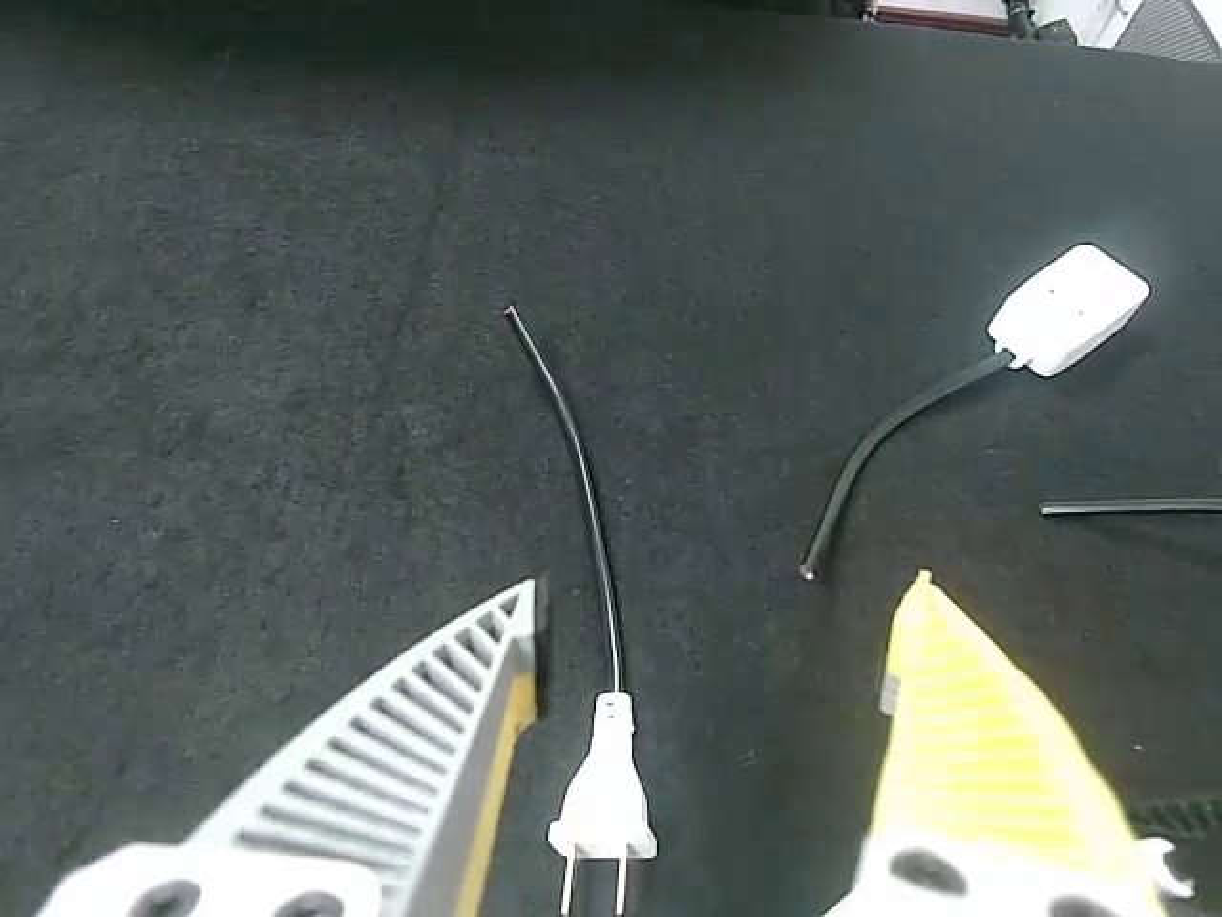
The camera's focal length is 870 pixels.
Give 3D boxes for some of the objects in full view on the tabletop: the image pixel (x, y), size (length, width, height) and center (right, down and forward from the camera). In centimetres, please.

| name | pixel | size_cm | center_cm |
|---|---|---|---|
| white power plug | [1083, 297] | [4.5, 2.9, 2.2] | [15.0, -4.8, 29.2] |

